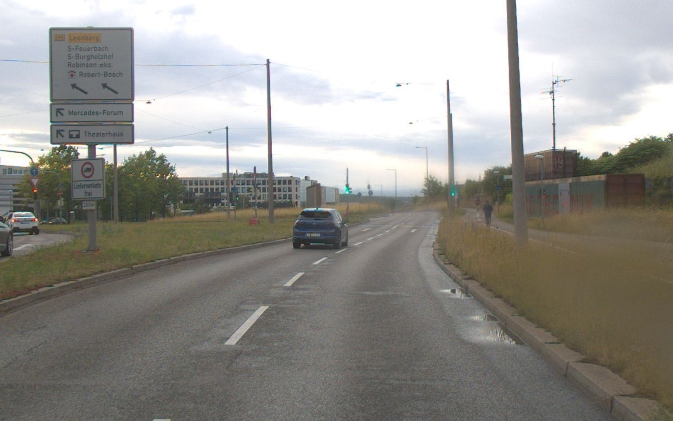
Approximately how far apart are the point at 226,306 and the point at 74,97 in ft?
36.3

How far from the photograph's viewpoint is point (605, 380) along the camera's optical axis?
20.1 feet

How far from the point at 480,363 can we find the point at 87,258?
12030 millimetres

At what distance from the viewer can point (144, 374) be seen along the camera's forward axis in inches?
265

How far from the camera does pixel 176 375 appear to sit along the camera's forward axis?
22.1 feet

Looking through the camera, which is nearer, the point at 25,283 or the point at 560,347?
the point at 560,347

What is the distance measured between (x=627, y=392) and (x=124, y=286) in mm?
9705

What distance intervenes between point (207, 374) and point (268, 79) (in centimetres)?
5301

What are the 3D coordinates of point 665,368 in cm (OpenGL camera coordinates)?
(250, -114, -589)

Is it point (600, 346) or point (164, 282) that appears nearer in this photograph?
point (600, 346)

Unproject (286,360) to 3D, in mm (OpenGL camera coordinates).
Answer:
(-471, -1342, -7340)

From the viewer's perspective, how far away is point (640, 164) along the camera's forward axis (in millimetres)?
57600

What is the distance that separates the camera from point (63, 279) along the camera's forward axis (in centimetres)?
1343

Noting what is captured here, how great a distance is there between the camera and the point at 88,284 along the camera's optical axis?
44.6 feet

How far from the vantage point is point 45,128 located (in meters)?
19.8

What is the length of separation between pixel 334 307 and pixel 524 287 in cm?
266

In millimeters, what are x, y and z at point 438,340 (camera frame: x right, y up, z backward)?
(1107, -1337, -8430)

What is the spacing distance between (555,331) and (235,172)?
2795 inches

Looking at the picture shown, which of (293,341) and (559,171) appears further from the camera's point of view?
(559,171)

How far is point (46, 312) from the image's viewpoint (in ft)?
34.2

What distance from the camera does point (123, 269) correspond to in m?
16.2

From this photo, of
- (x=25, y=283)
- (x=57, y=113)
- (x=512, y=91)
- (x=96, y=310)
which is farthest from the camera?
(x=512, y=91)

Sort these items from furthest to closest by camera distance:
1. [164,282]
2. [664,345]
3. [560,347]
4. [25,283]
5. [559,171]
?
1. [559,171]
2. [164,282]
3. [25,283]
4. [560,347]
5. [664,345]
